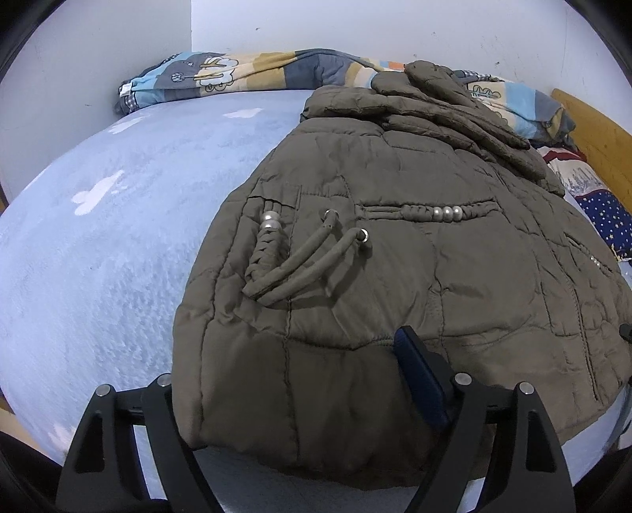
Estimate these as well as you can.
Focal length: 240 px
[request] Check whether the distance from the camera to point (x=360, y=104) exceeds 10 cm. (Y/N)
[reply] Y.
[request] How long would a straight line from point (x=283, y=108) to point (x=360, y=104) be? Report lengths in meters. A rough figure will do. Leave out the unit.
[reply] 0.22
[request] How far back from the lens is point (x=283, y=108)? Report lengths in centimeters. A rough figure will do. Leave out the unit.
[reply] 41
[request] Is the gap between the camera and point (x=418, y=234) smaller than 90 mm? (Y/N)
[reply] N.
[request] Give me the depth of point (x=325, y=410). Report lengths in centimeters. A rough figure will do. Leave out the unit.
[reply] 8
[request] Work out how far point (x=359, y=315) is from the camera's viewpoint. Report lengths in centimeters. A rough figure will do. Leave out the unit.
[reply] 11
